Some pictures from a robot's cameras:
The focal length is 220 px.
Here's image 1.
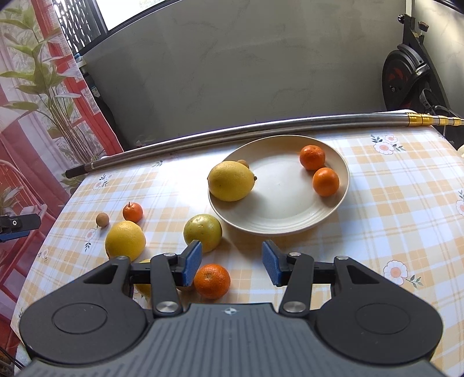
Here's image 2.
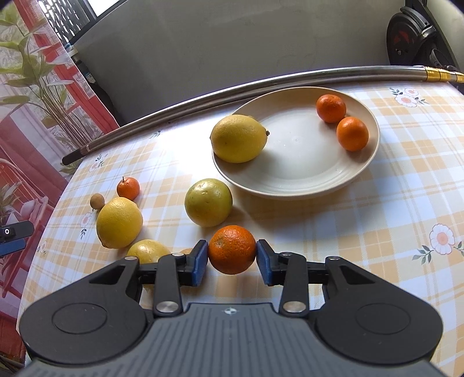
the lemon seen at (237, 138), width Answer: Measured across, the lemon seen at (237, 138) comes to 0.057 metres.
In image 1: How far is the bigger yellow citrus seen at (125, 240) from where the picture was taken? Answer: Seen from the camera, the bigger yellow citrus seen at (125, 240) lies at a depth of 0.254 metres.
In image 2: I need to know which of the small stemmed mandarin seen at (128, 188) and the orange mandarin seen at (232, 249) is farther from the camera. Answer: As for the small stemmed mandarin seen at (128, 188) and the orange mandarin seen at (232, 249), the farther away is the small stemmed mandarin.
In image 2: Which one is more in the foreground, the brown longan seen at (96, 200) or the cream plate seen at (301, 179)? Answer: In the comparison between the brown longan seen at (96, 200) and the cream plate seen at (301, 179), the closer to the camera is the cream plate.
